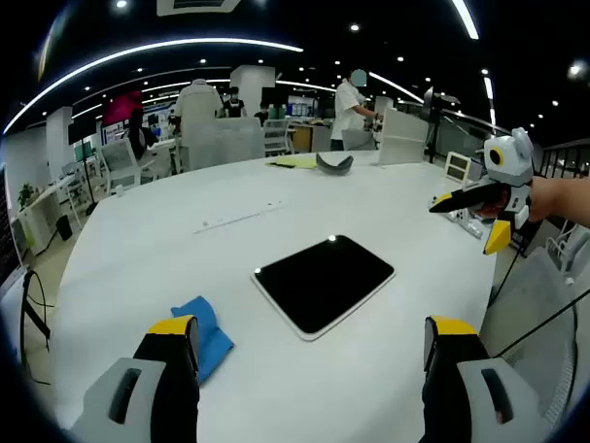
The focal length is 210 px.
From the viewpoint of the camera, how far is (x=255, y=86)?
16.681 feet

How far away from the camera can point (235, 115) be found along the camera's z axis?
3947 millimetres

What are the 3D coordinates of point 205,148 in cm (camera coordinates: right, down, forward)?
(-48.0, -39.3, 97.6)

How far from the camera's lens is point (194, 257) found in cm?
38.9

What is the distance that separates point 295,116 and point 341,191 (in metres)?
6.114

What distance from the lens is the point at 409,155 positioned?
51.20 inches

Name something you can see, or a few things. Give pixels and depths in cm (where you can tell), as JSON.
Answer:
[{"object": "blue cleaning cloth", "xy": [205, 333], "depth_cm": 22.9}, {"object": "mirror", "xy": [324, 281]}, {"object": "broad white table", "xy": [158, 254], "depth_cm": 38.8}]

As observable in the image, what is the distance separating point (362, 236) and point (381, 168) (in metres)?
0.785

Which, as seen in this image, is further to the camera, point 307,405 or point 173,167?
point 173,167

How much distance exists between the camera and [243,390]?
17.9 cm

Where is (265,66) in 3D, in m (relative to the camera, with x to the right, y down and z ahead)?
(-0.954, -4.716, 4.898)

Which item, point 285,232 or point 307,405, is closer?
point 307,405

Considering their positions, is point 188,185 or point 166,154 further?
point 166,154

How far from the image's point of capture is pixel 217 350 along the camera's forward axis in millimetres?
215

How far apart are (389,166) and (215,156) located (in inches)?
40.35

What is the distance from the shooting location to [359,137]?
1603 mm

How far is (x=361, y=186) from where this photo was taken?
0.789 meters

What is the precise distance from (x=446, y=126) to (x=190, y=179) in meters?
7.028
